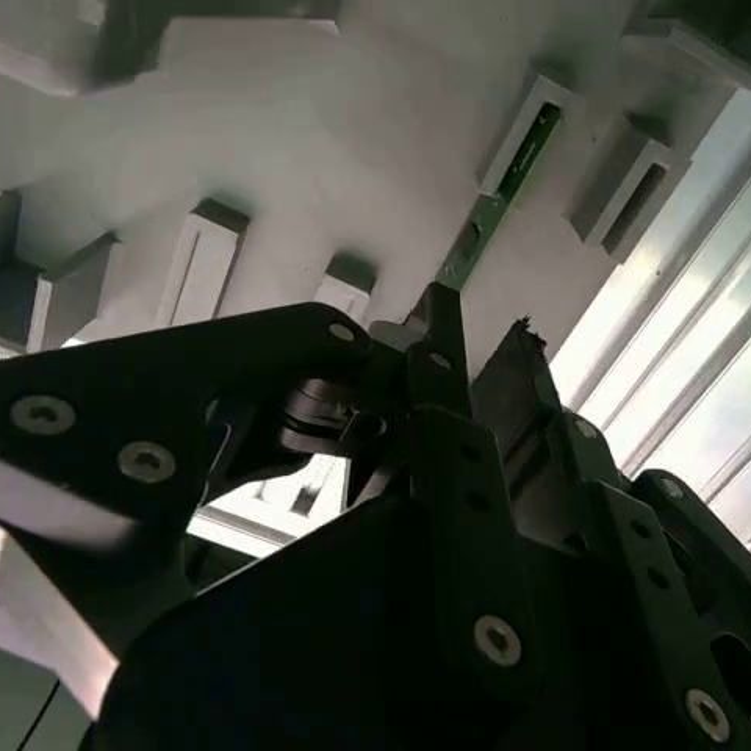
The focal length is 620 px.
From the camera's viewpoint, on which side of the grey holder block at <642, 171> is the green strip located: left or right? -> left
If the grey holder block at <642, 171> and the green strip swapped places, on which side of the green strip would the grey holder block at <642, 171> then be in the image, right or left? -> left
